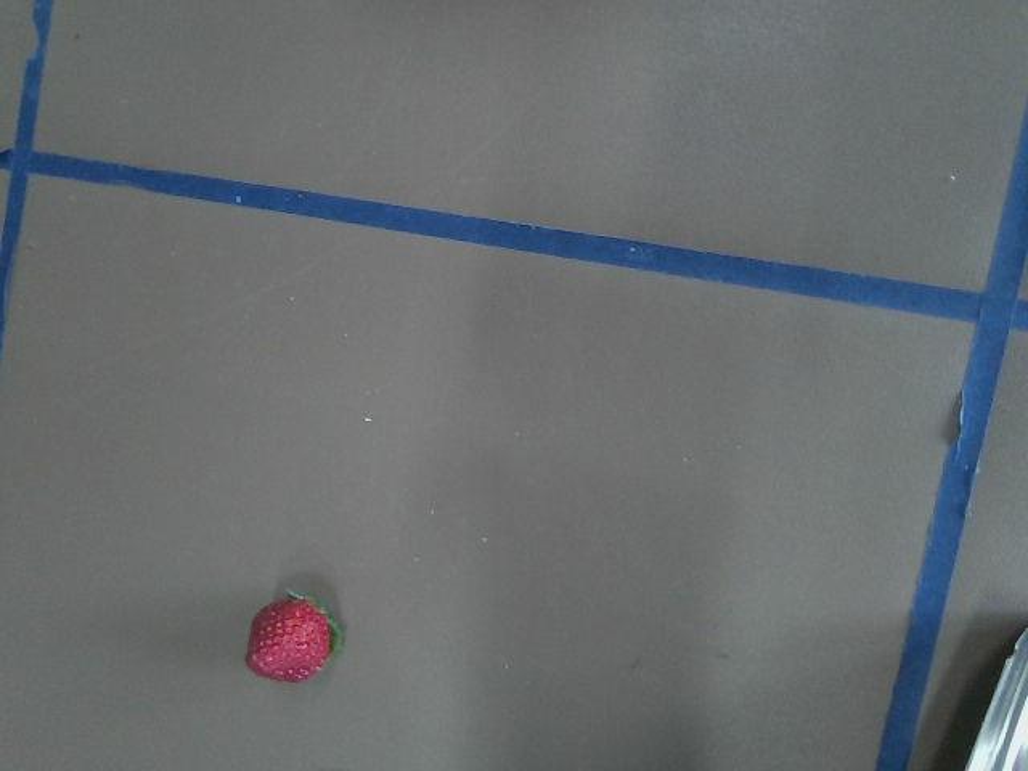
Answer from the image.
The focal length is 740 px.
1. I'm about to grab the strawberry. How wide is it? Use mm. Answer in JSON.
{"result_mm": 31}
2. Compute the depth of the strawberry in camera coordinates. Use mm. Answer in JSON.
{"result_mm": 280}
